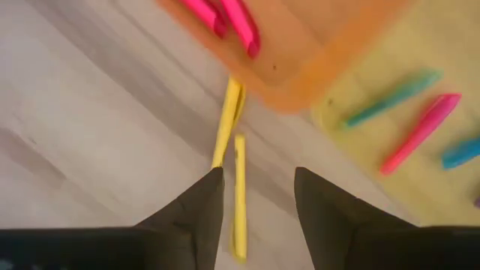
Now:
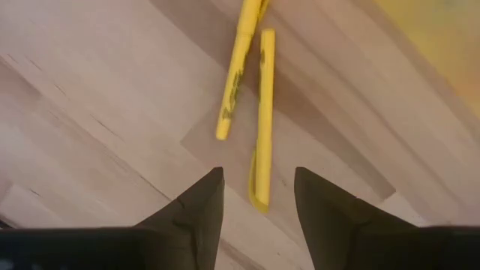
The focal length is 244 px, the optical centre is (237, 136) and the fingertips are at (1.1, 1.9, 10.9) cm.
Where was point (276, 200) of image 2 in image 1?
[251, 254]
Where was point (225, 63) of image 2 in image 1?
[209, 156]
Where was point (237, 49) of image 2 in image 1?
[217, 148]
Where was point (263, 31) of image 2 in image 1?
[236, 137]
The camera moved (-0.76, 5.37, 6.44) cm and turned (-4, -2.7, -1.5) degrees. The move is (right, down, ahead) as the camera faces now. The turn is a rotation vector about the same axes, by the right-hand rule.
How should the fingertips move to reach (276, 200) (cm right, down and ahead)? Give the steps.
In image 1: (251, 254)
Lens distortion: small
Corrected for the turn = (251, 254) rotated by (4, 2.7, 1.5) degrees = (259, 234)
Parallax in y = 234 − 200 = 34 px
Pixels from centre = 234 − 136 = 98 px
Depth = (focal length × move down − pixels from centre × move ahead) ÷ parallax = (244 × 5.37 − 98 × 6.44) ÷ 34 = (1310.28 − 631.12) ÷ 34 = 679.16 ÷ 34 = 20.0 cm
Right of the camera = (x − centre x) × depth ÷ focal length = (276 − 237) × 20.0 ÷ 244 = 3.2 cm
Down from the camera = (y − centre y) × depth ÷ focal length = (200 − 136) × 20.0 ÷ 244 = 5.2 cm
Offset = (right, down, depth) − fingertips = (3.2, 5.2, 20.0) − (1.1, 1.9, 10.9) = (2.1, 3.3, 9.1) cm
Between the fingers? no
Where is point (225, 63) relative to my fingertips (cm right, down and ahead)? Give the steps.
In image 1: (209, 156)
Lens distortion: small
Corrected for the turn = (209, 156) rotated by (4, 2.7, 1.5) degrees = (220, 138)
Parallax in y = 138 − 63 = 75 px
Pixels from centre = 138 − 136 = 2 px
Depth = (focal length × move down − pixels from centre × move ahead) ÷ parallax = (244 × 5.37 − 2 × 6.44) ÷ 75 = (1310.28 − 12.88) ÷ 75 = 1297.4 ÷ 75 = 17.3 cm
Right of the camera = (x − centre x) × depth ÷ focal length = (225 − 237) × 17.3 ÷ 244 = -0.9 cm
Down from the camera = (y − centre y) × depth ÷ focal length = (63 − 136) × 17.3 ÷ 244 = -5.2 cm
Offset = (right, down, depth) − fingertips = (-0.9, -5.2, 17.3) − (1.1, 1.9, 10.9) = (-2.0, -7.1, 6.4) cm
Between the fingers? no
